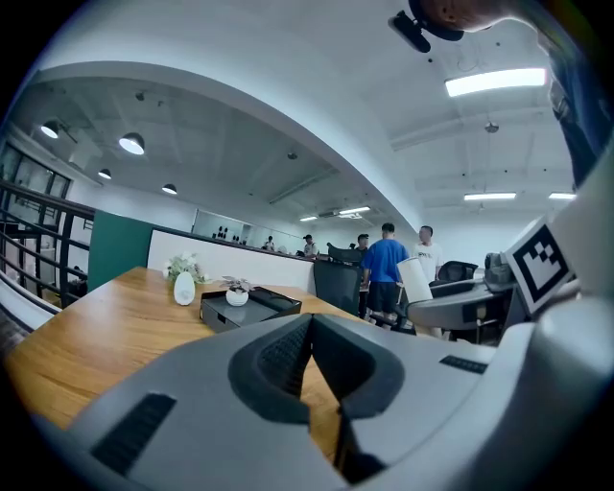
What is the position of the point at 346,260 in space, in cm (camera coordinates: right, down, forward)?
(32.2, 13.1, 122.6)

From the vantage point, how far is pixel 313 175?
389.0 centimetres

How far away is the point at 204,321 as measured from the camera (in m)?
0.316

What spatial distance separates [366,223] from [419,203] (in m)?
1.909

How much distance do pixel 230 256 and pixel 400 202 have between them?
9.550 ft

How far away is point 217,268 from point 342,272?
959 millimetres

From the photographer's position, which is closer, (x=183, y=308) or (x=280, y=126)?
(x=183, y=308)

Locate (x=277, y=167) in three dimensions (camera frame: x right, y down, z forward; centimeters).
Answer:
(-90.3, -222.0, 377.4)

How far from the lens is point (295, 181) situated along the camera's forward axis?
14.398ft

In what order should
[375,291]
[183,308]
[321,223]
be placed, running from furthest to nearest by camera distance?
[321,223] > [375,291] > [183,308]

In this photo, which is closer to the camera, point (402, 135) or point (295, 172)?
point (402, 135)

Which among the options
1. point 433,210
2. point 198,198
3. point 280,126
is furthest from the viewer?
point 198,198

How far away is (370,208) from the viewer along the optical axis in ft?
13.766

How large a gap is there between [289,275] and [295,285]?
0.100m

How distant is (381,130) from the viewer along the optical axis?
6.890 feet

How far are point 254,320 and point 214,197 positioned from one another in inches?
224.94

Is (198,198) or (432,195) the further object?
(198,198)

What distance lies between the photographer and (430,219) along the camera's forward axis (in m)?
3.825

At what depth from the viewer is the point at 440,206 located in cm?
362.2

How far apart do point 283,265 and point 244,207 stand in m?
5.076

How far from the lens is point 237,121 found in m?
2.266

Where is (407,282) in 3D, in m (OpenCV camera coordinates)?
(0.124, 0.047, 0.161)

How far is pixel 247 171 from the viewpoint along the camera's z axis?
407.9 centimetres
